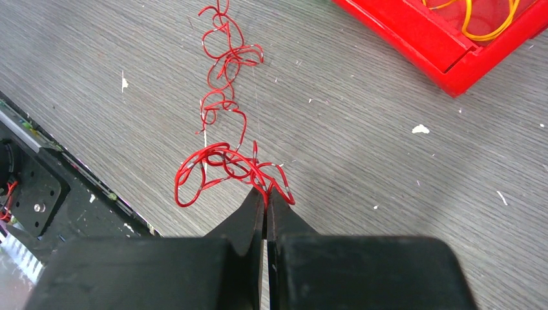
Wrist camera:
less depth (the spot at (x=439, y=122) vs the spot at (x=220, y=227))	spot at (x=220, y=227)
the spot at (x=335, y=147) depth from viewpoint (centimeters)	21.4
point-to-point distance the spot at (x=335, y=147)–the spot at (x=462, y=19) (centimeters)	12.0
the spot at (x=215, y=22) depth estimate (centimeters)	25.8
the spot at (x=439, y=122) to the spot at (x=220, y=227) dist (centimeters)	17.4
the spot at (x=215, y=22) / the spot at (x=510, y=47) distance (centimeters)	22.1
